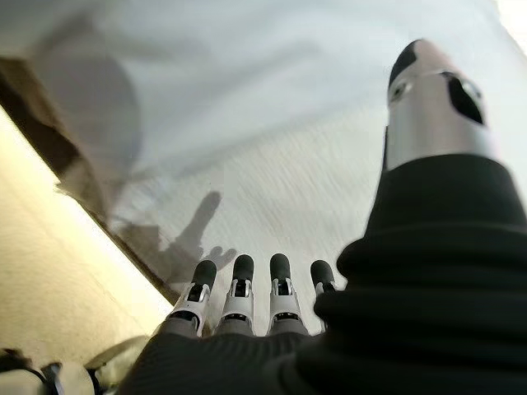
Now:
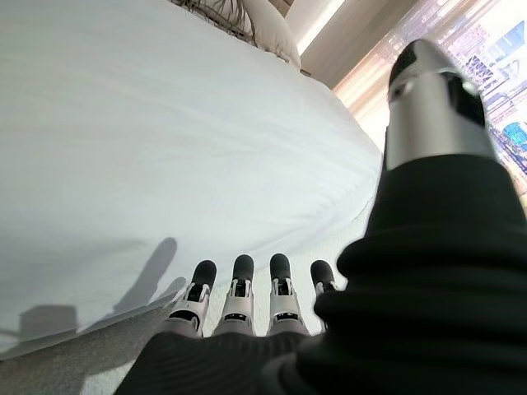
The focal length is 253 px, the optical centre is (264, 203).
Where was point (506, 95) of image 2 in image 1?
out of view
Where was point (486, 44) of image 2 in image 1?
out of view
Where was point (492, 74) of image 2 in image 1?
out of view
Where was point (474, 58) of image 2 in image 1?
out of view
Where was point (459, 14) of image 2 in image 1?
out of view
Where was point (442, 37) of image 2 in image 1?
out of view
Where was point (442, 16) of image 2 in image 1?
out of view
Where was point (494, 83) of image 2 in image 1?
out of view
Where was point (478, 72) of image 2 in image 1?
out of view
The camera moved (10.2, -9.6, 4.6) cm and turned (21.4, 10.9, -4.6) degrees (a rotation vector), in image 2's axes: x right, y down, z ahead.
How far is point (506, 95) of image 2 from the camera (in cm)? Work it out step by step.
Match in image 1: out of view, so can't triangulate
Depth by eye ≈ 175.2 cm
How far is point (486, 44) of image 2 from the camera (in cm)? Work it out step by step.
Match in image 1: out of view, so can't triangulate
Depth by eye ≈ 174.5 cm
